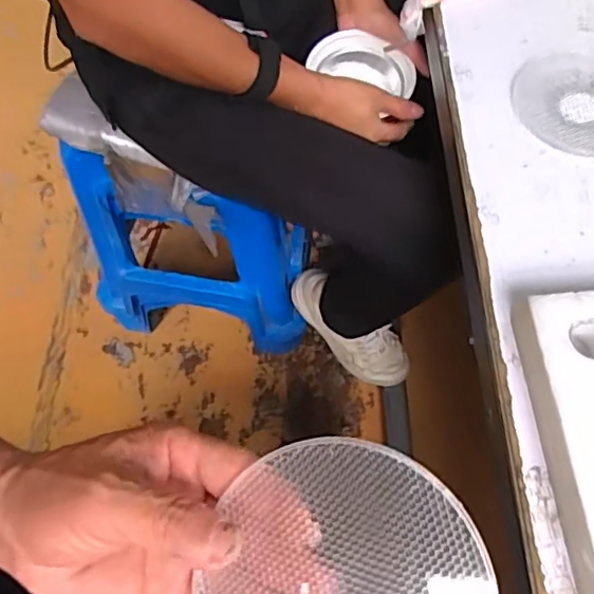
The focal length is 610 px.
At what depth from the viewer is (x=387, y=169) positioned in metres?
0.645

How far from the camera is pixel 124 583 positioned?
0.270m

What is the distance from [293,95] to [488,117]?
0.614 feet

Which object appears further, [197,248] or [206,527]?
[197,248]

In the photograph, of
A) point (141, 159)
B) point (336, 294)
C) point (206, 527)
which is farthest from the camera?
point (336, 294)

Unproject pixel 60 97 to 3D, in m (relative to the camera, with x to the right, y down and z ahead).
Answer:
(-0.293, -0.249, 0.754)

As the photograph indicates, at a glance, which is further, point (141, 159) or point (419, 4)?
point (141, 159)

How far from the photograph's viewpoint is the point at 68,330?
1.309m

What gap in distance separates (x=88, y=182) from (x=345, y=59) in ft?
1.263

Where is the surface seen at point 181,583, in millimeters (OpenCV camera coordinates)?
(-49, 121, 271)

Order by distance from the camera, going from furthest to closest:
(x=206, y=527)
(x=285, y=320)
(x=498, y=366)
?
(x=285, y=320) → (x=498, y=366) → (x=206, y=527)

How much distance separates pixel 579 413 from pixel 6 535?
0.305m

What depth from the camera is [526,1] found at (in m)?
0.570

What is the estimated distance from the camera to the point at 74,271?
1318mm

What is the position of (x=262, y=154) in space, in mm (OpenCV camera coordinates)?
(-36, -150, 637)

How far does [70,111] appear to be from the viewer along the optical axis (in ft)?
2.478

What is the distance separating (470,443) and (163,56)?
86.1 centimetres

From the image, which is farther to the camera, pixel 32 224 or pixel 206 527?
pixel 32 224

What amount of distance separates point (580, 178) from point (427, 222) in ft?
0.722

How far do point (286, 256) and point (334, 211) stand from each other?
345mm

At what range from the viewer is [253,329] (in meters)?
1.173

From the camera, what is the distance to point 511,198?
1.562 feet

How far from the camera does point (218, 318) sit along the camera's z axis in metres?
1.308
